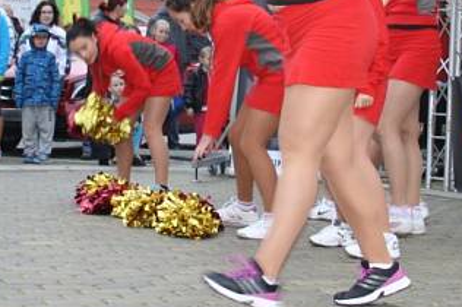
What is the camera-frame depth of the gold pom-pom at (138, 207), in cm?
809.4
